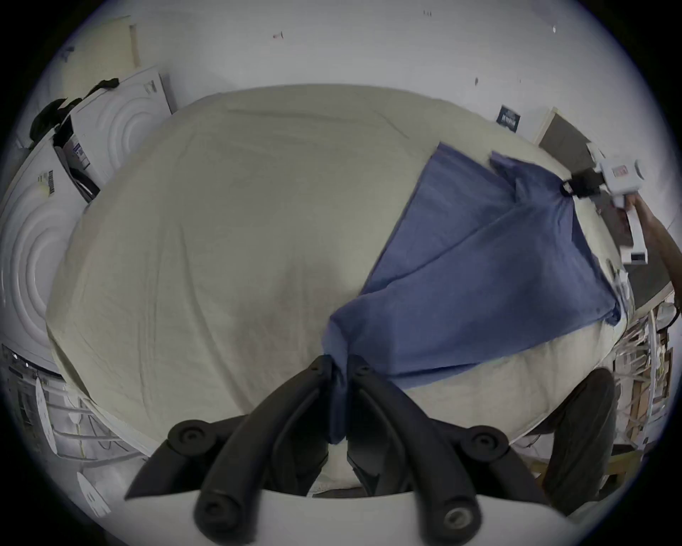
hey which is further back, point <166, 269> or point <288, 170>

Point <288, 170>

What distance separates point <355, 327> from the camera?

5.9 inches

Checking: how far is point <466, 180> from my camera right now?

10.0 inches

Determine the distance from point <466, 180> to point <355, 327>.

11.2 inches

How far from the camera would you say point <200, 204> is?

8.2 inches

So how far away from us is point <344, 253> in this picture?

7.3 inches

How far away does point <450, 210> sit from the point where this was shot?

8.6 inches

